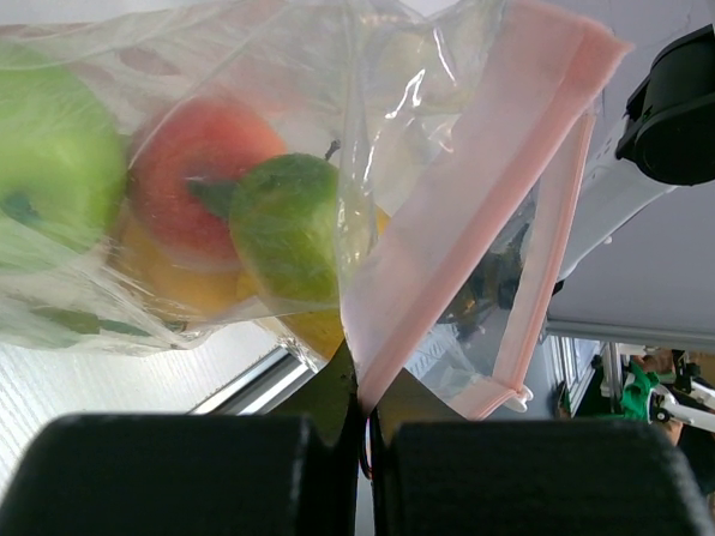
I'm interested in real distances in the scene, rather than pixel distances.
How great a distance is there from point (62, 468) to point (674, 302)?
91.0 centimetres

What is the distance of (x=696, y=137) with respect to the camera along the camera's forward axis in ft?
0.980

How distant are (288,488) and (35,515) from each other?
0.016m

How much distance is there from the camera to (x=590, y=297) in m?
0.844

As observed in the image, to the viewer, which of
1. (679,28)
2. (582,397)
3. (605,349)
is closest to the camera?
(679,28)

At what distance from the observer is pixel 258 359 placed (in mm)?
402

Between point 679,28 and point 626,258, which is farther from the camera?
point 626,258

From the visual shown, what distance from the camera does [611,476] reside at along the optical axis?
0.101 ft

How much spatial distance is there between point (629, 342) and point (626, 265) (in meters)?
0.148

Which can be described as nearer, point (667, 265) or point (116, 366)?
point (116, 366)

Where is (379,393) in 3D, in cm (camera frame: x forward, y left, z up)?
(9.1, -0.4, -2.5)

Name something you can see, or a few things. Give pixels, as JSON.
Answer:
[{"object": "food", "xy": [209, 190]}, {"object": "zipper", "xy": [545, 262]}]

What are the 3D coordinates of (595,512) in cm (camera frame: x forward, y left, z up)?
(2.9, -1.5, -1.6)

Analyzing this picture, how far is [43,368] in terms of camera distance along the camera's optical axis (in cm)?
28.3

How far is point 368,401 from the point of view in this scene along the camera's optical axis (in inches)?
3.52

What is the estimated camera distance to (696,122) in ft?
0.964

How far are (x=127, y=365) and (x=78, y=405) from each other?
0.037 metres

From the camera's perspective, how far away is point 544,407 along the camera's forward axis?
3.003 ft
